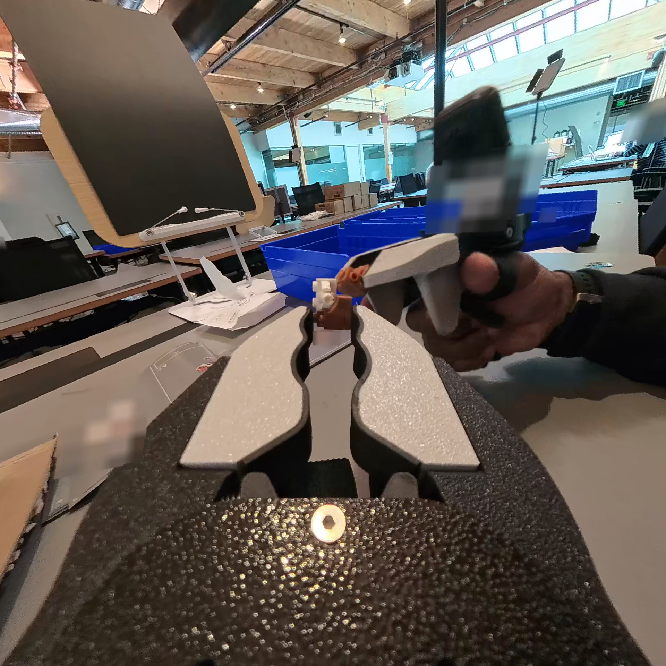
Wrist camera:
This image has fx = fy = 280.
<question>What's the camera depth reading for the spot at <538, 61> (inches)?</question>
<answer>Approx. 185.6 in.</answer>
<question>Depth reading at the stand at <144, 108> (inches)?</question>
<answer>Approx. 21.0 in.</answer>
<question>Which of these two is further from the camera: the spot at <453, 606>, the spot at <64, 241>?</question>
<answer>The spot at <64, 241>.</answer>
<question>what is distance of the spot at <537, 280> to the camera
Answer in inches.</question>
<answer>Approx. 7.7 in.</answer>
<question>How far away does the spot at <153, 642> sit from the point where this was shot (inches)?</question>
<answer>Approx. 1.5 in.</answer>
